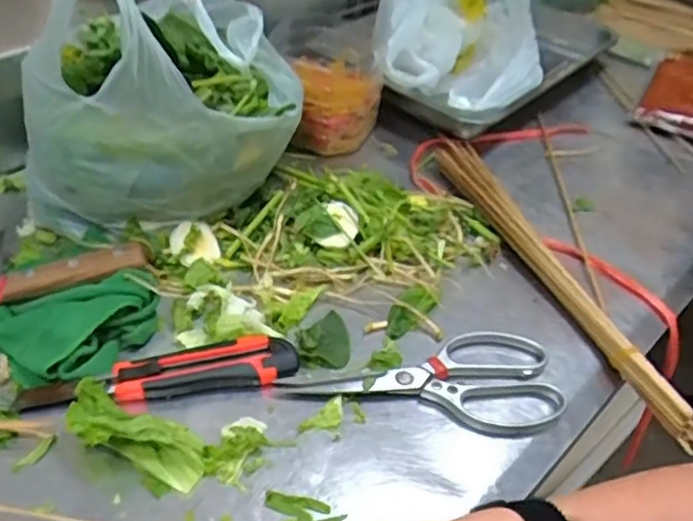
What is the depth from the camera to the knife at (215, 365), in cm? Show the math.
Opposite edges: (111, 381), (298, 355)
Physical size across the view ≈ 15.0 cm
Size in the image = √((298 − 111)² + (381 − 355)²) = 189 px
Focal length ≈ 640 px
Distance from the camera = focal length × physical size ÷ size in the image = 640 × 15.0 ÷ 189 = 50.8 cm
